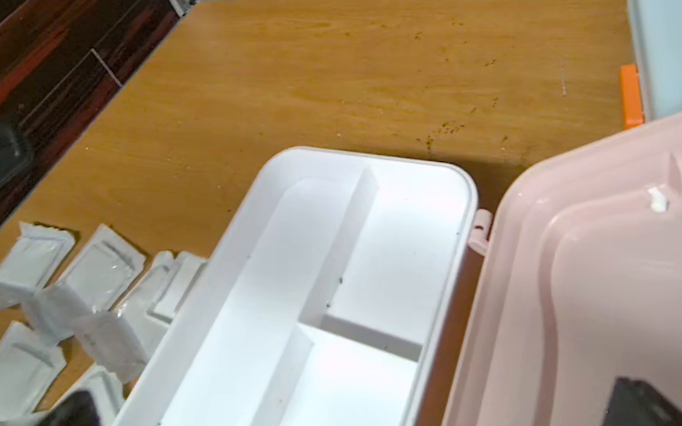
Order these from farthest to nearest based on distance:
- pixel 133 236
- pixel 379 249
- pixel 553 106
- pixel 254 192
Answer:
1. pixel 133 236
2. pixel 553 106
3. pixel 254 192
4. pixel 379 249

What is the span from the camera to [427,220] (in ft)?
1.05

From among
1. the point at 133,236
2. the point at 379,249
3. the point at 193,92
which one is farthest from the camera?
the point at 193,92

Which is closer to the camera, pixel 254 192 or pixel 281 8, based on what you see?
pixel 254 192

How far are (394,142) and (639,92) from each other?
0.26 metres

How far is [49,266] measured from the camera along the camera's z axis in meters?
0.61

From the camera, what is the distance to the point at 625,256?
237mm

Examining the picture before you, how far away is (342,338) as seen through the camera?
0.939ft

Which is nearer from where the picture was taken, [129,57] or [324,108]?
[324,108]

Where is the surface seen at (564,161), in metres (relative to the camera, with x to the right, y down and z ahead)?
(0.116, -0.026, 0.272)

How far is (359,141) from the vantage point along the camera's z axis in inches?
21.43

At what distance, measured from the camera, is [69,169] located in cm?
71.2

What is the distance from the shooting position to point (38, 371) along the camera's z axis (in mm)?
523

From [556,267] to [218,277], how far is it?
203 mm

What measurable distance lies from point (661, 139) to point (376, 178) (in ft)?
0.54

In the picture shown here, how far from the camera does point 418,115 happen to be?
534 millimetres

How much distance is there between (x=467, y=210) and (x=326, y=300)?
0.10 m

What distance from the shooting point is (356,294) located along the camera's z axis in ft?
1.04

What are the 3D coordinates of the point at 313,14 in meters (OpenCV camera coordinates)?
(-0.038, -0.266, 0.719)

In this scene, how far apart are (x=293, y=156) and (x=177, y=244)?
0.790 feet

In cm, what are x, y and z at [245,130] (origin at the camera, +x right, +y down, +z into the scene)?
(-11.4, -9.6, 62.5)

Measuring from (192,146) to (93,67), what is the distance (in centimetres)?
32.6
